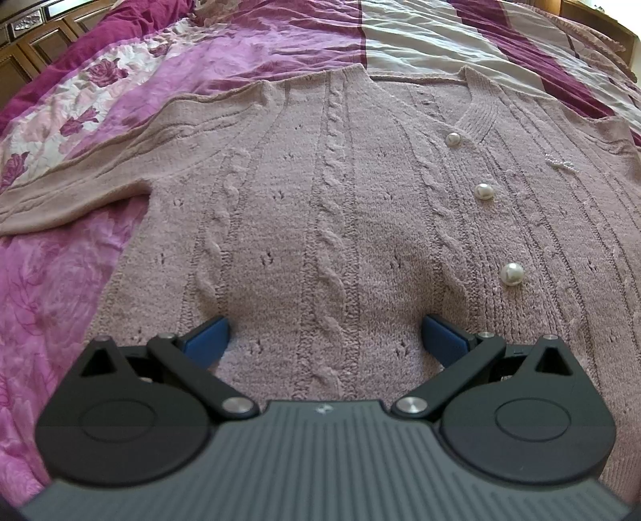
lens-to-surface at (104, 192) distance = 22 cm
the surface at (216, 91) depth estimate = 33 cm
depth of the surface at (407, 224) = 18 cm
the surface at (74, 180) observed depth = 26 cm
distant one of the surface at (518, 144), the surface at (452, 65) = the surface at (452, 65)
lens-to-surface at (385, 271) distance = 16 cm
